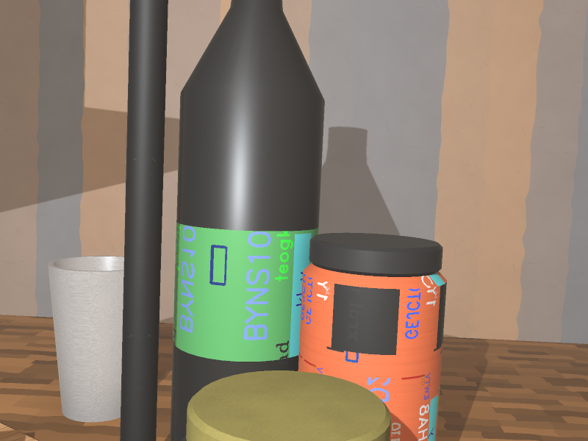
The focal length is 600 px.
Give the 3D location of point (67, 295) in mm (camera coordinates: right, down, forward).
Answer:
(-159, 53, 425)

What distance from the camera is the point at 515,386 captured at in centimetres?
55.6

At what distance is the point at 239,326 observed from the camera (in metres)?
0.336

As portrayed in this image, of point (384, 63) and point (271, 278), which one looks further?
point (384, 63)

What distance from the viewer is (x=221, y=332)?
33.8cm

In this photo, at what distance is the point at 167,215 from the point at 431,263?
0.598 meters

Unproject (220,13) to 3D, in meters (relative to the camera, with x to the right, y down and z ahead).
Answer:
(-0.101, -0.285, 0.831)

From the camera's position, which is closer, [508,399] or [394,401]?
[394,401]

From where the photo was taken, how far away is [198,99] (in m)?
0.337

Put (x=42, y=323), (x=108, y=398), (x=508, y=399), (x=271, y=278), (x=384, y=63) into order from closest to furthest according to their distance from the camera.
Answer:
1. (x=271, y=278)
2. (x=108, y=398)
3. (x=508, y=399)
4. (x=42, y=323)
5. (x=384, y=63)

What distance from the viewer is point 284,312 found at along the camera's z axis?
34.4cm

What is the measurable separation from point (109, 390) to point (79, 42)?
0.569 metres

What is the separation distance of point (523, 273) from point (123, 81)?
62.4 cm

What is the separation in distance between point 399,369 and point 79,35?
720 mm

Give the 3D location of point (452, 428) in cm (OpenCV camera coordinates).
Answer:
(12.0, 15.8, 45.8)

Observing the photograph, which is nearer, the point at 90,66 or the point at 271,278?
the point at 271,278

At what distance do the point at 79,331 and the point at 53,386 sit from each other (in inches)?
4.35

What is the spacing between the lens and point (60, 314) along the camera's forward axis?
0.431 metres

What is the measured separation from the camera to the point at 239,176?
33.0cm

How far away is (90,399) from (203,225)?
18.8 centimetres

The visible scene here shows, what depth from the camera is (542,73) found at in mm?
829

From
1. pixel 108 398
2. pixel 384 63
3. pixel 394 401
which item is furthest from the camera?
pixel 384 63

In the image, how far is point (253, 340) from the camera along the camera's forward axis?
338 millimetres
